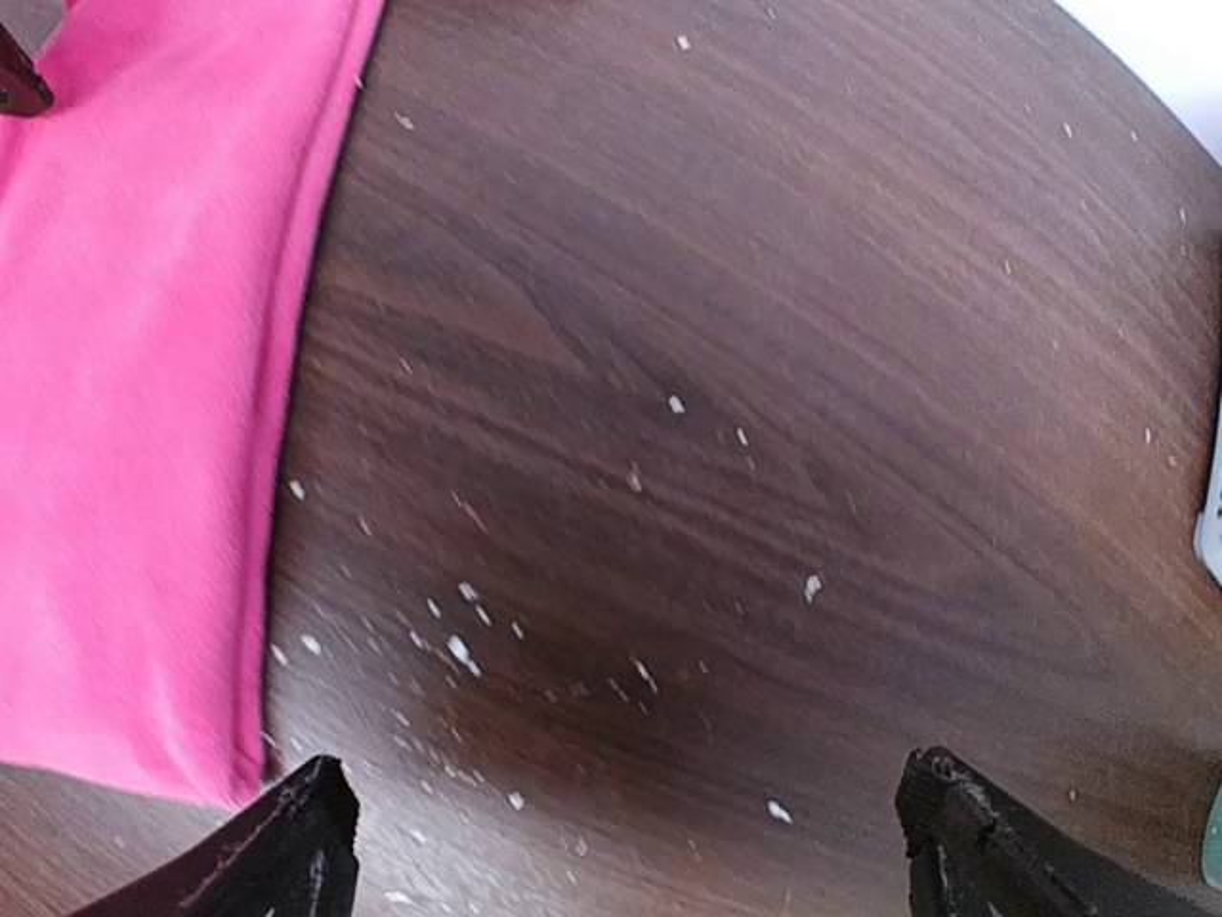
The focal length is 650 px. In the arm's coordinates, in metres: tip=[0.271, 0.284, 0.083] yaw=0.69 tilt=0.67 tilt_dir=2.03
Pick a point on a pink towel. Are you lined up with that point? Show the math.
Pink towel: at (163, 199)
Where the gripper would land if lowered straight down: (581, 725)
Offset right in the picture ≈ -0.134 m
Offset up in the picture ≈ 0.146 m
Picture right, in the arm's axes = (cos(yaw), sin(yaw)) = (cos(0.69), sin(0.69)) = (0.771, 0.637)
Picture up, in the arm's axes = (-sin(yaw), cos(yaw)) = (-0.637, 0.771)
Move = offset right × picture right + offset up × picture up = -0.134 × (0.771, 0.637) + 0.146 × (-0.637, 0.771) = (-0.196, 0.027) m
New position = tip + move = (0.271, 0.284) + (-0.196, 0.027) = (0.075, 0.311) m
Distance to move = √((-0.196)² + 0.027²) = 0.198 m
Lined up (within 0.02 m)? 0.198 ≥ 0.02, so no
